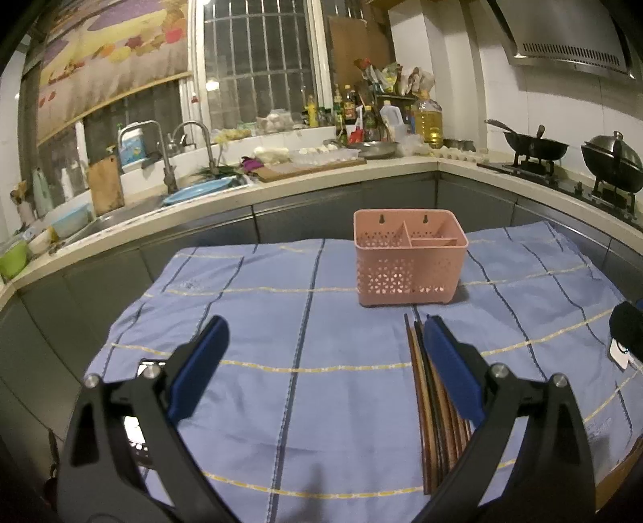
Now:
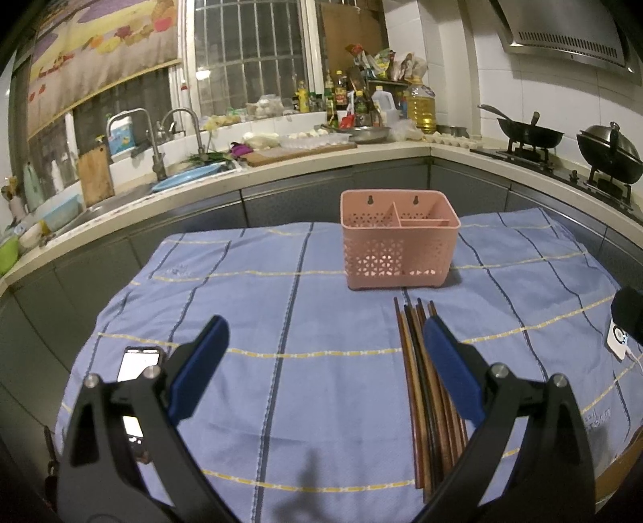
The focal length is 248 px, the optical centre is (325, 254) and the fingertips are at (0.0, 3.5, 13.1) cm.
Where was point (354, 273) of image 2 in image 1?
[366, 291]
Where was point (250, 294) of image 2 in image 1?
[265, 310]
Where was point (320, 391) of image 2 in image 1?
[334, 403]
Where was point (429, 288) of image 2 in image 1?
[438, 305]
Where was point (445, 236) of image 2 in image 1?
[453, 255]
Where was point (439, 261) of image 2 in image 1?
[447, 279]
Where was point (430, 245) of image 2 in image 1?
[439, 263]
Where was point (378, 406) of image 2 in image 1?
[389, 417]
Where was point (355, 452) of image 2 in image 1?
[367, 460]
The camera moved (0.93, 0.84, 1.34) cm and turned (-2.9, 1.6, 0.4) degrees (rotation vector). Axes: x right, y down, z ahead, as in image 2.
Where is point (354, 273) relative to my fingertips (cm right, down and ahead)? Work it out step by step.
Same point in image 1: (366, 291)
Lens distortion: small
With the camera's turn undone = (366, 291) rotated by (2.9, -1.6, -0.4) degrees = (359, 278)
Disparity in x = 359 − 354 = 5 px, too small to triangulate
Estimated depth ≈ 34.6 cm
Right of the camera = (x − centre x) × depth / focal length = (354 − 325) × 34.6 / 248 = 4.0 cm
Down from the camera = (y − centre y) × depth / focal length = (273 − 254) × 34.6 / 248 = 2.7 cm
From the fingertips = (right, down, depth) − fingertips = (4.0, 2.7, 34.6) − (0.0, 3.5, 13.1) = (4.0, -0.8, 21.5) cm
Between the fingers? no
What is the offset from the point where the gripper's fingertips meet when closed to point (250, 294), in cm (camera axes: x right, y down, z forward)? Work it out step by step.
Same point in image 1: (265, 310)
Lens distortion: small
With the camera's turn undone = (265, 310) rotated by (2.9, -1.6, -0.4) degrees = (259, 298)
Disparity in x = 259 − 250 = 9 px, too small to triangulate
Estimated depth ≈ 36.2 cm
Right of the camera ≈ -11.3 cm
Down from the camera ≈ 6.1 cm
From the fingertips = (right, down, depth) − fingertips = (-11.3, 6.1, 36.2) − (0.0, 3.5, 13.1) = (-11.3, 2.6, 23.1) cm
Between the fingers? no
